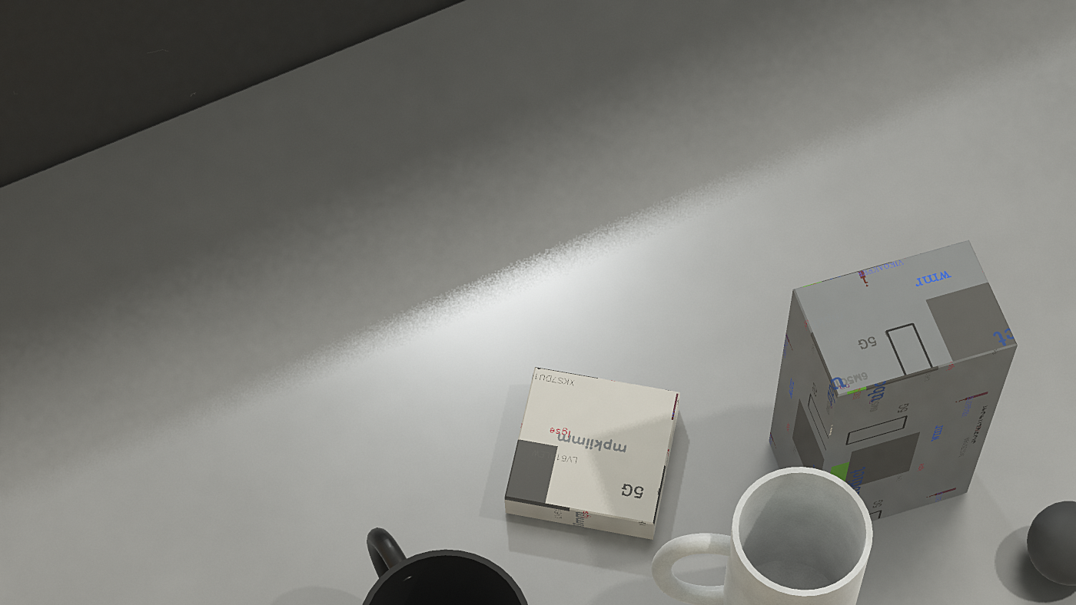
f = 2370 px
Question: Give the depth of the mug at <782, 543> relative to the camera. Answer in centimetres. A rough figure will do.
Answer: Roughly 120 centimetres

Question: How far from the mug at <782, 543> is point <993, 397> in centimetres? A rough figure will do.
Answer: Roughly 14 centimetres

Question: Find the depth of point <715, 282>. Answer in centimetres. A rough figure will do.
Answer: Roughly 131 centimetres

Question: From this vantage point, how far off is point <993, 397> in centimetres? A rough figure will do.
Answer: Roughly 114 centimetres

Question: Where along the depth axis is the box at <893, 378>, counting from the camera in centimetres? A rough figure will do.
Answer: Roughly 109 centimetres

